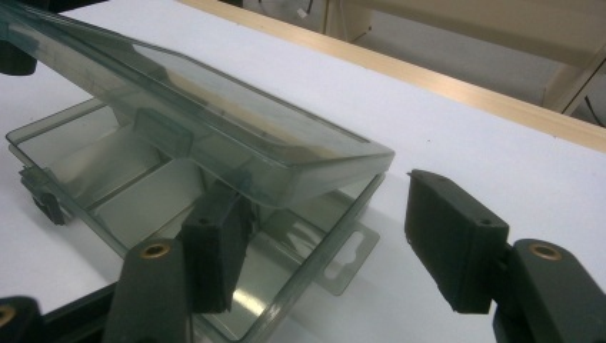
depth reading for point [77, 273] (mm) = 173
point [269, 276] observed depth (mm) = 178
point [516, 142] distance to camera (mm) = 284
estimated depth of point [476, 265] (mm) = 72
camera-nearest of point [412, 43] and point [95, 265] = point [95, 265]
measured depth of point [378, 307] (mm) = 171
